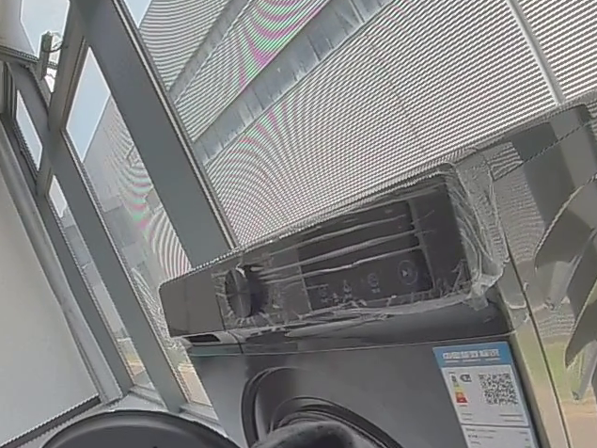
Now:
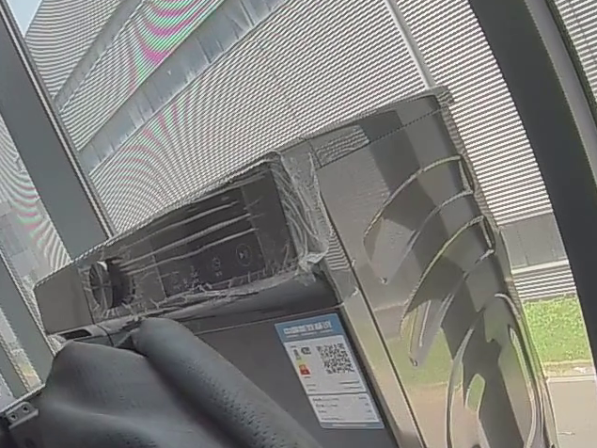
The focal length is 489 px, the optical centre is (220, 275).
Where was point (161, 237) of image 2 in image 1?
[310, 247]
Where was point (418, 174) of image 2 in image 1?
[575, 194]
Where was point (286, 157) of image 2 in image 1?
[461, 171]
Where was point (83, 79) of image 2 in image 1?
[192, 77]
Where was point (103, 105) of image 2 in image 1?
[213, 103]
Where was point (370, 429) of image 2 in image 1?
out of view
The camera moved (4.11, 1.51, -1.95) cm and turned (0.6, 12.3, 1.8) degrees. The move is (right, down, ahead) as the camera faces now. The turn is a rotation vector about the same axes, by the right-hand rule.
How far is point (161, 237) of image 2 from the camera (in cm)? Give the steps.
Match in image 1: (310, 247)
Lens distortion: small
With the camera's turn undone = (310, 247) rotated by (-0.6, -12.3, -1.8) degrees = (203, 251)
Shift in x = 203 − 161 = 42 px
Pixels from centre = 203 − 220 = -17 px
Depth = (focal length × move right − pixels from centre × move ahead) / shift = (489 × 4.11 − (-17) × (-1.95)) / 42 = (2009.79 − 33.15) / 42 = 1976.64 / 42 = 47.1 cm
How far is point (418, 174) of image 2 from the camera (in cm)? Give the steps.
Match in image 1: (575, 194)
Lens distortion: too large to triangulate
Estimated depth ≈ 48.1 cm
